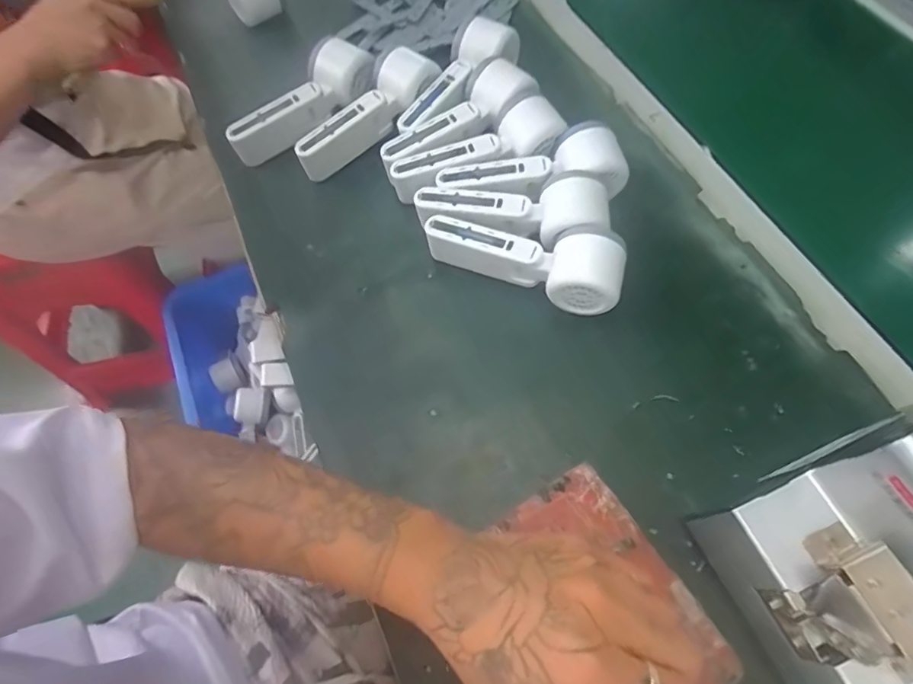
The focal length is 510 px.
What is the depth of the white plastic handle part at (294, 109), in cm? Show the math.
Edges: (242, 161), (363, 49)
Physical size ≈ 16.2 cm
Apparent size = √((363 - 242)² + (161 - 49)²) = 165 px
Depth = focal length · physical size / apparent size = 510 · 16.2 / 165 = 50.1 cm
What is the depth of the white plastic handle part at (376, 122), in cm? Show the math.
Edges: (306, 173), (425, 57)
Physical size ≈ 16.0 cm
Apparent size = √((425 - 306)² + (173 - 57)²) = 166 px
Depth = focal length · physical size / apparent size = 510 · 16.0 / 166 = 49.2 cm
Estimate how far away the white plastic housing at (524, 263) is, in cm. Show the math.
Edges: (428, 248), (625, 269)
Physical size ≈ 16.3 cm
Apparent size = √((625 - 428)² + (269 - 248)²) = 198 px
Depth = focal length · physical size / apparent size = 510 · 16.3 / 198 = 42.0 cm
